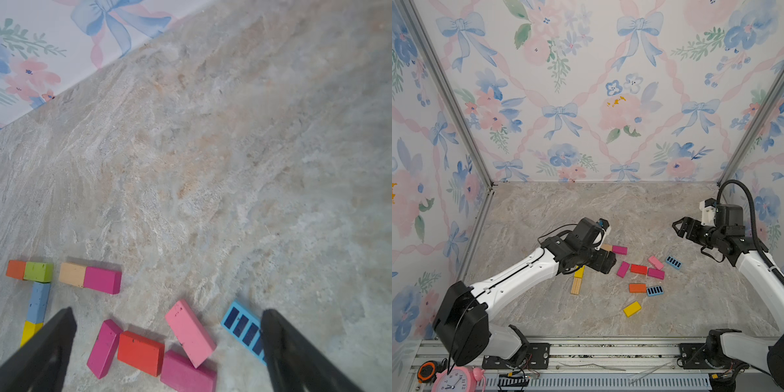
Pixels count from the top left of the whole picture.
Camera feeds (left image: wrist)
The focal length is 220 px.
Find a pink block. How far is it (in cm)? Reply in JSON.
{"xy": [190, 333], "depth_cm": 25.4}
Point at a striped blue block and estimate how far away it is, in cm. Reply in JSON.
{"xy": [240, 327], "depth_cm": 23.3}
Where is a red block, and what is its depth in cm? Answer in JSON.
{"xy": [141, 351], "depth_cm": 27.6}
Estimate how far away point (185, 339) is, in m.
0.256
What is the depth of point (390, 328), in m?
0.193
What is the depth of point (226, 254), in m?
0.270
